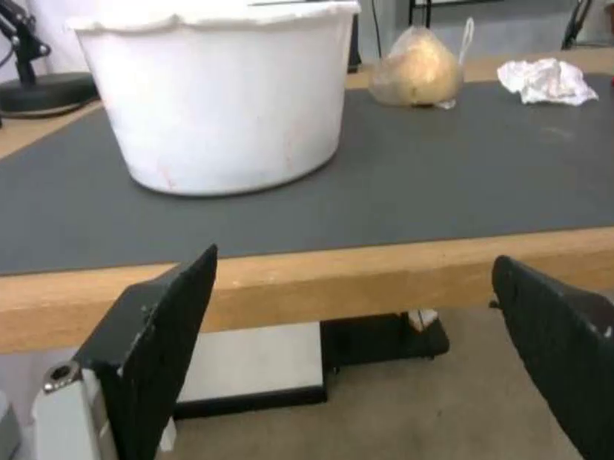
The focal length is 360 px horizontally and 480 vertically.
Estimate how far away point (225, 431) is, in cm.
111.6
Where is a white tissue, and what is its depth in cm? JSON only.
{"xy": [545, 80], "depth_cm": 43.1}
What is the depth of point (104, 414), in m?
0.073
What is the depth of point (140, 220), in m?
0.218
